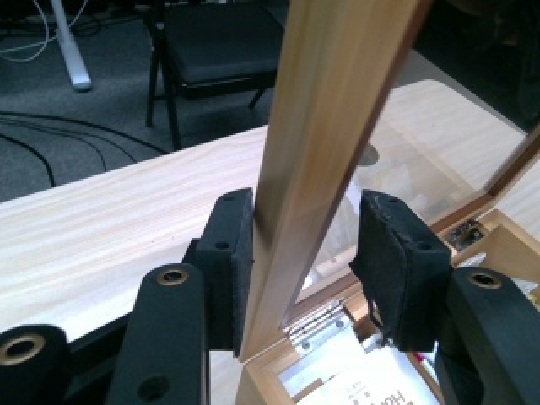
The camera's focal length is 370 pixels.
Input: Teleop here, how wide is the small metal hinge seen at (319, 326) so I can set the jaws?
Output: 15 mm
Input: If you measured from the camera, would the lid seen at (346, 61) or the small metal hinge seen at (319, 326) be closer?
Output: the lid
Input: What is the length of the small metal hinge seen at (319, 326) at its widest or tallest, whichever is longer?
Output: 35 mm
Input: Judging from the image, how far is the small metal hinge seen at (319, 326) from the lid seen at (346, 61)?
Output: 166 mm
